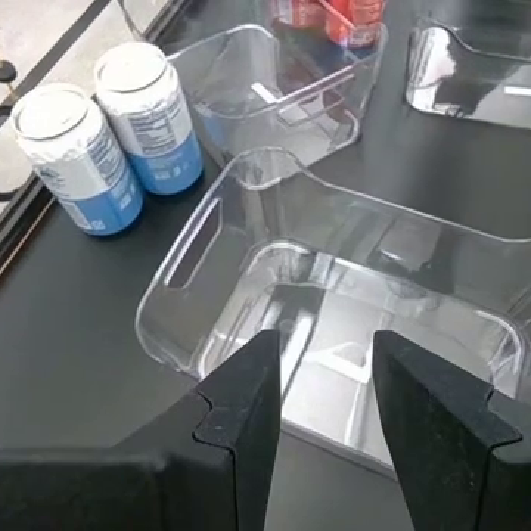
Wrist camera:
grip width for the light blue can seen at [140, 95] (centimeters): 6
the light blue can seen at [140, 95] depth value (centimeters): 35
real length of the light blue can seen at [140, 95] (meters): 0.13
